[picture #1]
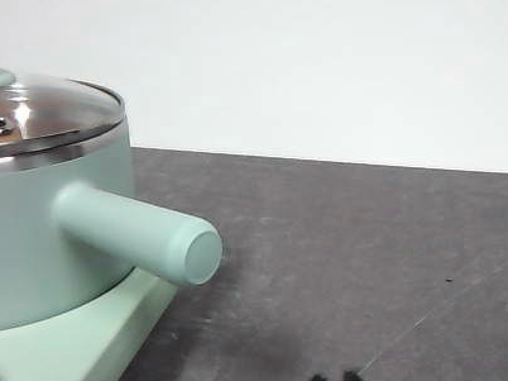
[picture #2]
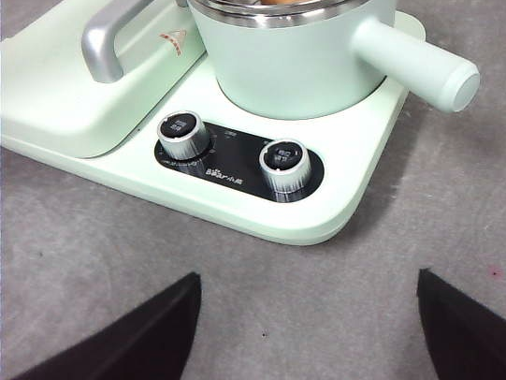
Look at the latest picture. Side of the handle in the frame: right.
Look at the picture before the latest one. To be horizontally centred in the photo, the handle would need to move right.
